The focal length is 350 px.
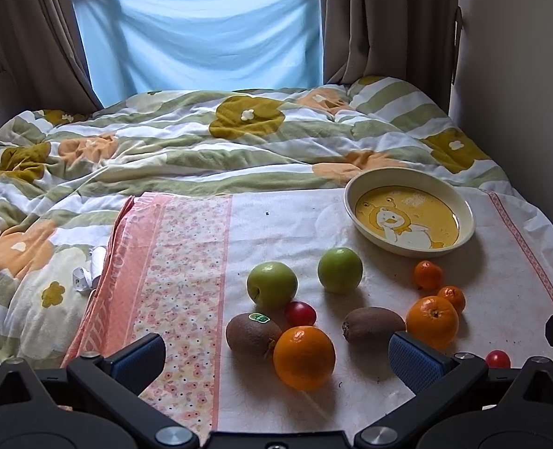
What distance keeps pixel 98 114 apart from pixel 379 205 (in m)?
1.439

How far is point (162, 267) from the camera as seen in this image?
1.482 feet

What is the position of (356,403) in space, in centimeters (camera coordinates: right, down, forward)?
(7.9, 17.2, 29.8)

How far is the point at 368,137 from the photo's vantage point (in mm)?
1029

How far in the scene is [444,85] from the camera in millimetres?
1414

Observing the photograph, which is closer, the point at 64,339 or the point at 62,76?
the point at 64,339

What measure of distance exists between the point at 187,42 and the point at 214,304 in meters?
1.494

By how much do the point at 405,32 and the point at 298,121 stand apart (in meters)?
0.720

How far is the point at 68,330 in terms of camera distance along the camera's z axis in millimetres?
603

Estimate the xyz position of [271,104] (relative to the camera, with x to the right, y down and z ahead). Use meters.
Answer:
(-0.017, -0.411, 1.141)

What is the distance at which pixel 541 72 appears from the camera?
2.708ft

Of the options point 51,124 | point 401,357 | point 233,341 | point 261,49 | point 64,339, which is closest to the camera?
point 401,357

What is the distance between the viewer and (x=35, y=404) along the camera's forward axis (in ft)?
0.191

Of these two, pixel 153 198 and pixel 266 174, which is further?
pixel 266 174

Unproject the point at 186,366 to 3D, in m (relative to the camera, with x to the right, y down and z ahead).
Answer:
(-0.096, 0.149, 0.339)

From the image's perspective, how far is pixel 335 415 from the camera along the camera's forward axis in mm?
292

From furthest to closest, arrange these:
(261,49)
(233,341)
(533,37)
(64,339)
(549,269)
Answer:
(261,49)
(533,37)
(64,339)
(549,269)
(233,341)

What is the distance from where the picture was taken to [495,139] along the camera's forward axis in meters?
1.168

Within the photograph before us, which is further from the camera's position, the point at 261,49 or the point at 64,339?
the point at 261,49

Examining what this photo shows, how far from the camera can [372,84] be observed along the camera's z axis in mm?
1287

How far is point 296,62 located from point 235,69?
0.297 m

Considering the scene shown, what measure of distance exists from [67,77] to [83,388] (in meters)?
1.737

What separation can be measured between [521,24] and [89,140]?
1.611 m
